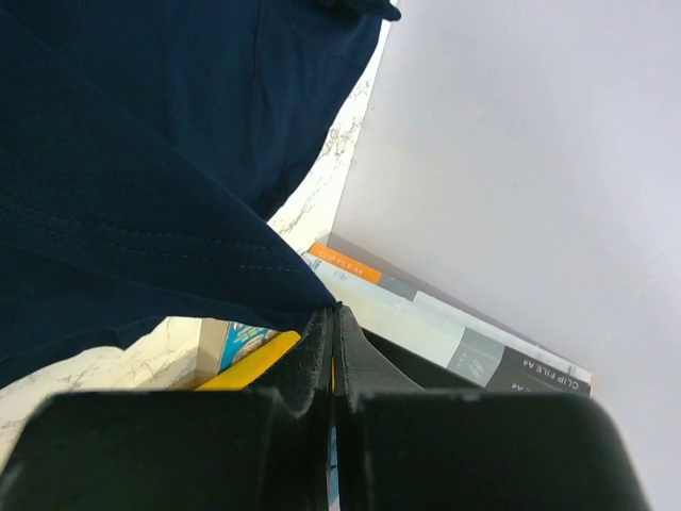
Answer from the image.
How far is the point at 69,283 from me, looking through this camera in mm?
The distance from the camera to the point at 69,283 is 204 mm.
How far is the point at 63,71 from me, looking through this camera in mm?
The distance from the camera to the point at 63,71 is 156 mm.
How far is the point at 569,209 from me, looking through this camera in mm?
The distance from the camera to the point at 569,209 is 373 mm.
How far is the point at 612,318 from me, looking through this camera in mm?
The distance from the camera to the point at 612,318 is 384 mm.
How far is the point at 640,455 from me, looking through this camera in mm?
The distance from the camera to the point at 640,455 is 410 mm.
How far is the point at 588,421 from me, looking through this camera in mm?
The distance from the camera to the point at 588,421 is 33 mm.
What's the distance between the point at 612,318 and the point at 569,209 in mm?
Going straight from the point at 612,318 to the point at 569,209 covers 111 mm.
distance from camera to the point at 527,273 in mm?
The camera sees the point at 527,273 at a depth of 408 mm.
